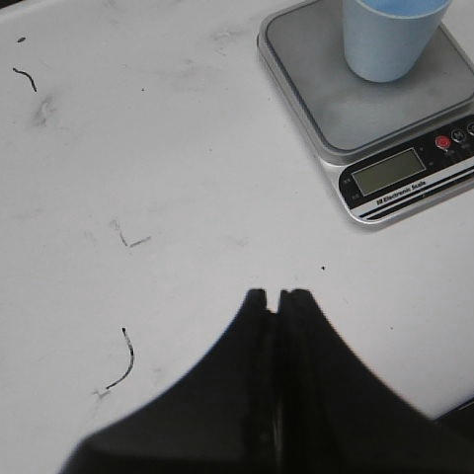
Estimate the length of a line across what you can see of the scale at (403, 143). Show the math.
Physical size ≈ 14.5 cm
Opposite edges: (308, 135), (463, 52)
Size in pixels = √((463 − 308)² + (135 − 52)²) = 176 px
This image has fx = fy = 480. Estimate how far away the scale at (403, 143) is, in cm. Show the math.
Distance = focal length × physical size / size in pixels = 480 × 14.5 / 176 = 39.5 cm
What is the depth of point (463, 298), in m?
0.355
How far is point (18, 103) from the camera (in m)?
0.423
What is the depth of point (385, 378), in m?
0.335
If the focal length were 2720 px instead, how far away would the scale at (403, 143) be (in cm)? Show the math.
Distance = focal length × physical size / size in pixels = 2720 × 14.5 / 176 = 224.1 cm
